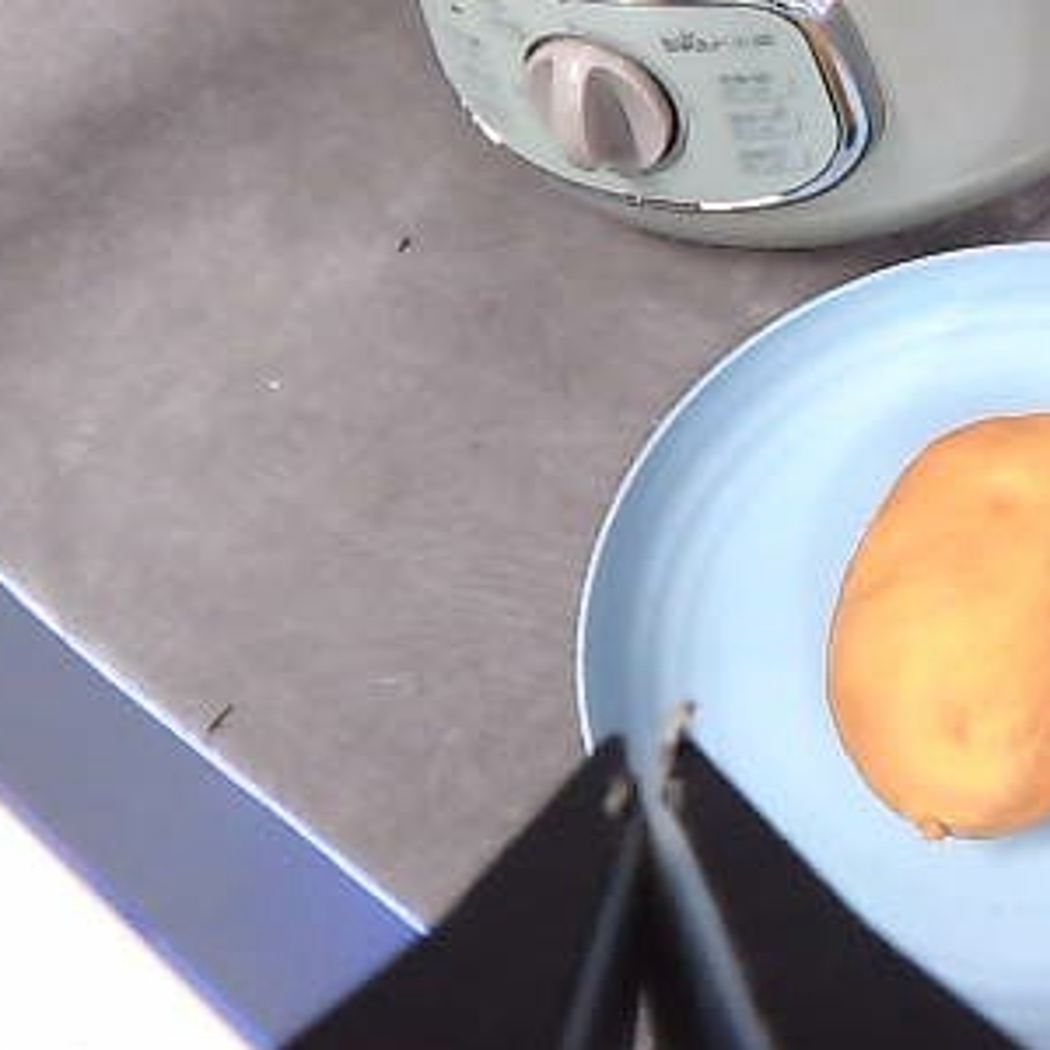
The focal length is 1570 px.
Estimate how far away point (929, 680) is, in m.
0.316
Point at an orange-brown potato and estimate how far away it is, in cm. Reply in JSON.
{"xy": [981, 635], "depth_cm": 31.4}
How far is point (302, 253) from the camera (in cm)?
50.4
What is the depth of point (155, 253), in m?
0.523
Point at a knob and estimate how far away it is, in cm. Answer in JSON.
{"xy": [607, 110], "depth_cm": 37.2}
